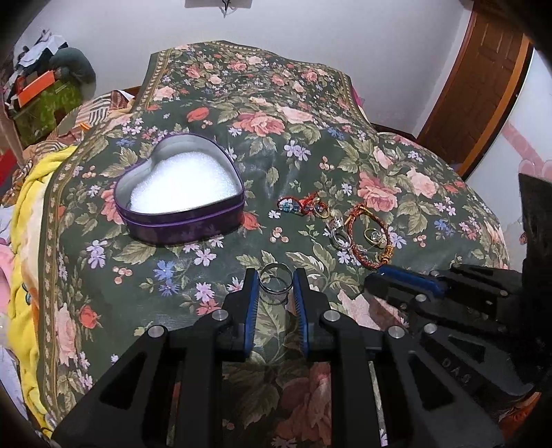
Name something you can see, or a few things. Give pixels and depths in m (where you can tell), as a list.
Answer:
- yellow blanket [24, 241]
- open purple heart-shaped tin [179, 193]: 0.143 m
- silver ring [276, 282]
- wooden door [479, 93]
- dark green floral spread [276, 138]: 0.209 m

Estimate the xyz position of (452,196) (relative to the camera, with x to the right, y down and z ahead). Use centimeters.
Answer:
(21.7, -3.1, 19.4)

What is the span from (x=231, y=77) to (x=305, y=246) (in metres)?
0.582

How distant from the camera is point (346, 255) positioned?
16.8 cm

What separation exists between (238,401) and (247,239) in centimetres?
11.4

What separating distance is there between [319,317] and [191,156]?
16.3cm

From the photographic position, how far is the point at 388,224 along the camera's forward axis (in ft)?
0.647

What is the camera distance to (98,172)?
15.6 cm

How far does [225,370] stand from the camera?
9.3 centimetres

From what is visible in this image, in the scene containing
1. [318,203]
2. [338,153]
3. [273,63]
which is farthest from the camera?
[273,63]

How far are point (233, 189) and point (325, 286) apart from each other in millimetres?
96

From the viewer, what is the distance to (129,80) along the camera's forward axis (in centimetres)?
94.4

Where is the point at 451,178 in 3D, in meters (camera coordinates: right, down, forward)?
(0.260, -0.065, 0.233)

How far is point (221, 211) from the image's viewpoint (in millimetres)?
139

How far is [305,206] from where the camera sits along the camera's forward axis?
196 mm

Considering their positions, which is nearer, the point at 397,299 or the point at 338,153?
the point at 397,299

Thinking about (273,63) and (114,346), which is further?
(273,63)

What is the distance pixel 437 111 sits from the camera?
1.372 m
